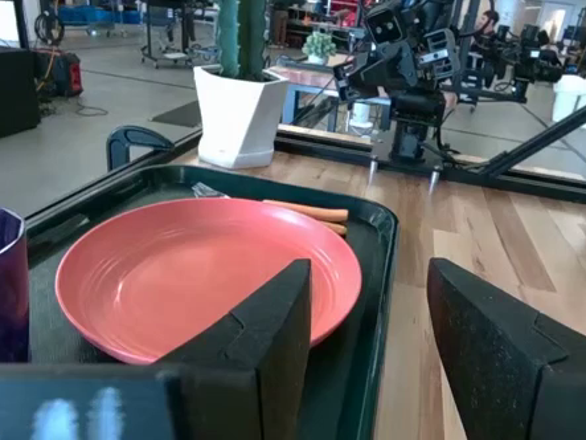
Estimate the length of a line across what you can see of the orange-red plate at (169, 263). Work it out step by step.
Physical span ≈ 24.2 cm
Opposite edges: (57, 294), (356, 259)
Apparent span = √((356 − 57)² + (294 − 259)²) = 301 px
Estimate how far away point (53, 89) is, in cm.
356.7
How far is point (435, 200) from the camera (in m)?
0.66
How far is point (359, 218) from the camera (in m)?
0.57
